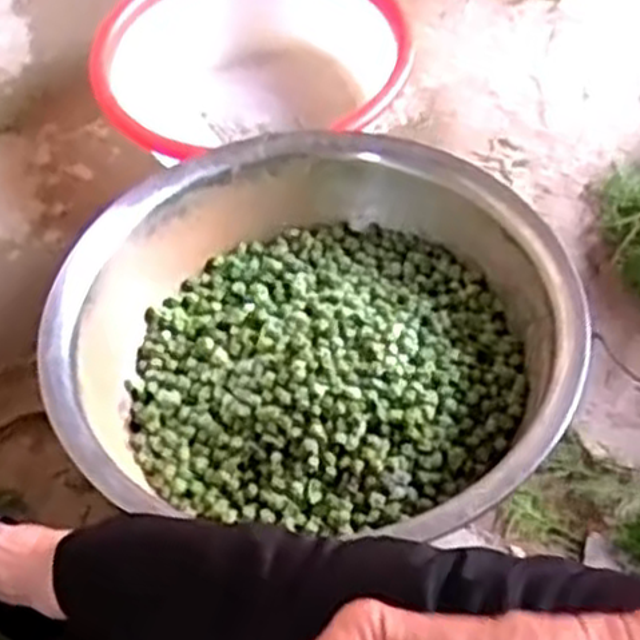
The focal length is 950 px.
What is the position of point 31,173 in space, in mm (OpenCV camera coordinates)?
(-350, -178, 1138)

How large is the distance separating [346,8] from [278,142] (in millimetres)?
291

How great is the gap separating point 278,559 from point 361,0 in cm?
77.8

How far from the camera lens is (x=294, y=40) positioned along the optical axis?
1174mm

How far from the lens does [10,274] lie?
1.052 metres

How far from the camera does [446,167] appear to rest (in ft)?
3.041

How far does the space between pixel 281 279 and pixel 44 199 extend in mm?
336

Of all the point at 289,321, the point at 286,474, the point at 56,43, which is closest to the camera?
the point at 286,474

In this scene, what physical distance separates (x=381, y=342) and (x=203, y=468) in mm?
194

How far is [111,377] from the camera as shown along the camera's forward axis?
0.899 m

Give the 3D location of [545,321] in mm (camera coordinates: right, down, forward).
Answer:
(197, 1, 843)

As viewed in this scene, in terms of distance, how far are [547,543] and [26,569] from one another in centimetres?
44.1

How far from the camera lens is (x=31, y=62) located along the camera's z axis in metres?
1.257

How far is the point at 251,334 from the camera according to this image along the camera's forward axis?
2.965 ft

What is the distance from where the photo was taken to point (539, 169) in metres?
1.095

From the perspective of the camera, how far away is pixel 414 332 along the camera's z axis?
2.878 feet

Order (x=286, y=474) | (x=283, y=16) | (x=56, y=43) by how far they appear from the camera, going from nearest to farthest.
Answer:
(x=286, y=474) → (x=283, y=16) → (x=56, y=43)

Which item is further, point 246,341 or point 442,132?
point 442,132

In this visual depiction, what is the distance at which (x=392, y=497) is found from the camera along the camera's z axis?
2.607ft

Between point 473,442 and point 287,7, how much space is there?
60.9 centimetres

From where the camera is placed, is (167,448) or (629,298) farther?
(629,298)

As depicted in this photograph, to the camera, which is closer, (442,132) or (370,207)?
(370,207)

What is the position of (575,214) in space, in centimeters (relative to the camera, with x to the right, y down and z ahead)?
(28.2, -11.7, 106.5)
